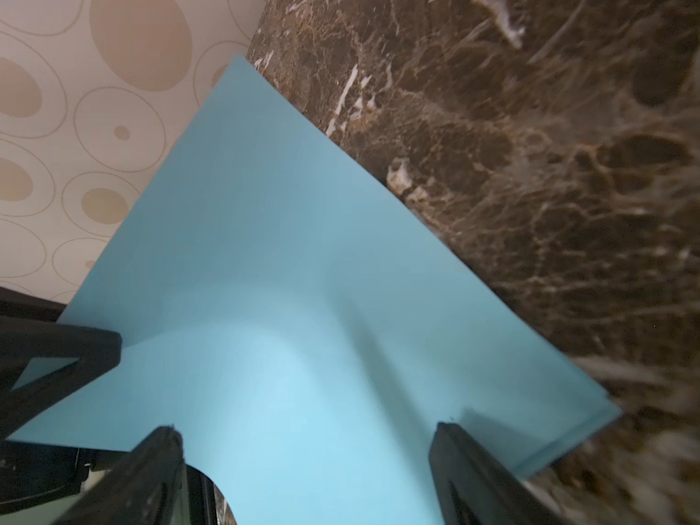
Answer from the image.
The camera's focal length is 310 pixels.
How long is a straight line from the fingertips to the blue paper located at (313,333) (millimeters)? 62 mm in a straight line.
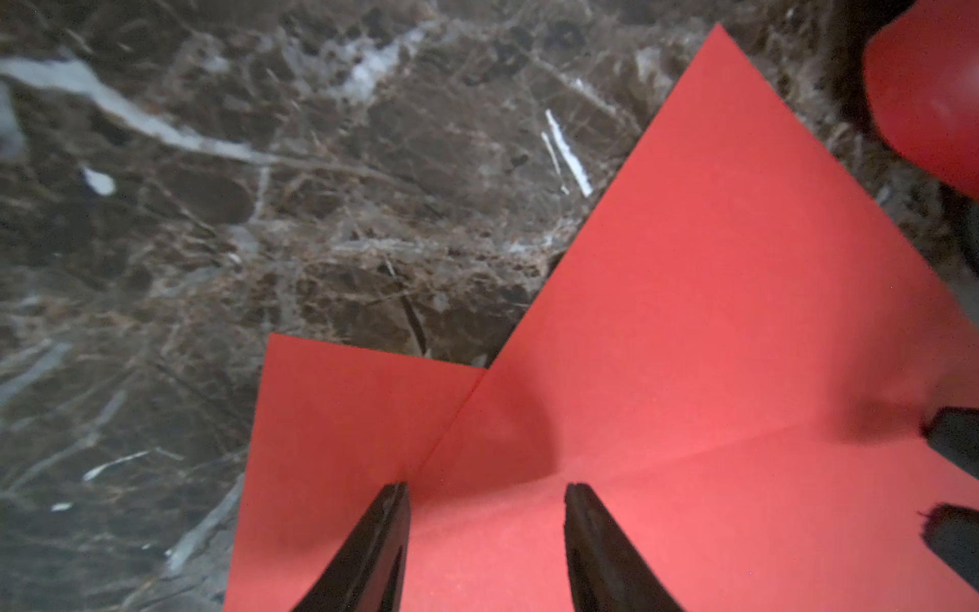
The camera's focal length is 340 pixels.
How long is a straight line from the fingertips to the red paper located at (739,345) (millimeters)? 94 mm in a straight line.
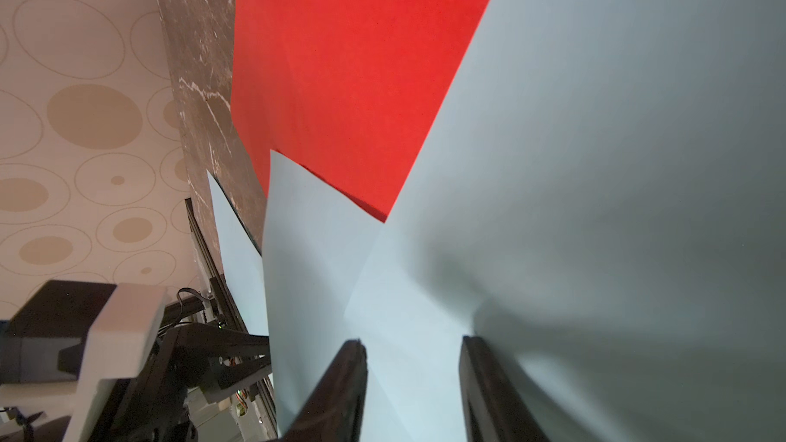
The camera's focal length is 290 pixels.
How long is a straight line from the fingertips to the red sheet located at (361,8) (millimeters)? 113 mm in a straight line.
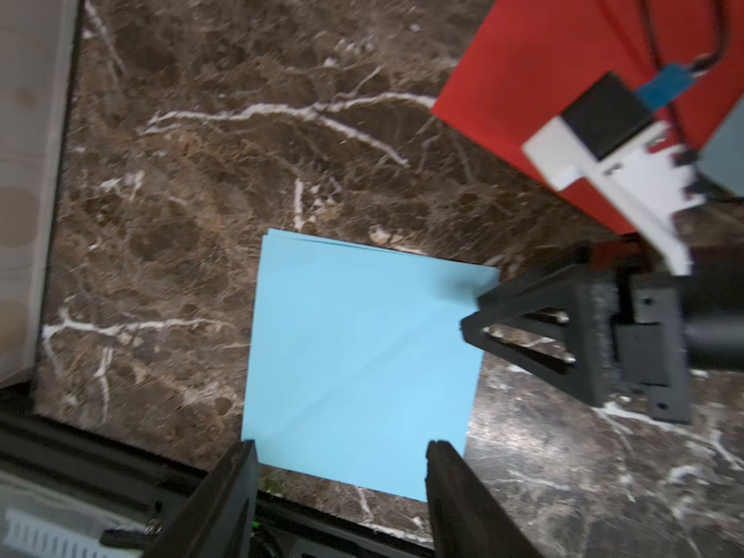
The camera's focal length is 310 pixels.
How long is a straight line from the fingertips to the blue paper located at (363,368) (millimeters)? 167 mm in a straight line.
